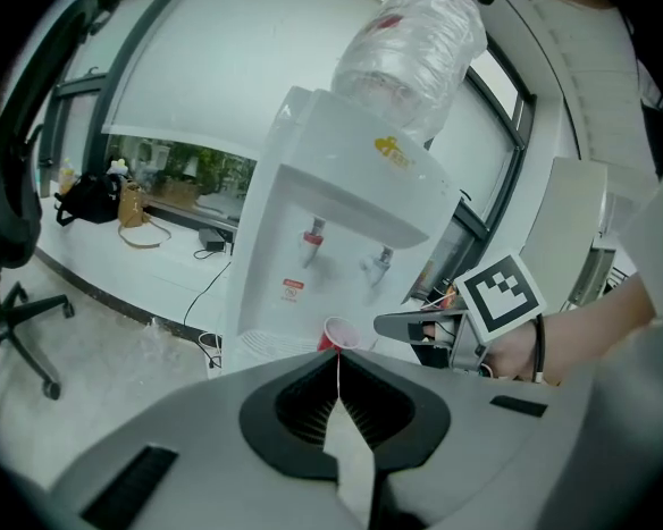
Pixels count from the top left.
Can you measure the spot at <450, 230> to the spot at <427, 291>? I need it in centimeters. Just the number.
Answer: 48.9
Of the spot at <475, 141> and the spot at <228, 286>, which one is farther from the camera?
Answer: spot at <475, 141>
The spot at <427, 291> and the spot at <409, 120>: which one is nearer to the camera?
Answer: spot at <409, 120>
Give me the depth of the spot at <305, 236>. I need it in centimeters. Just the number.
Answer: 21.3
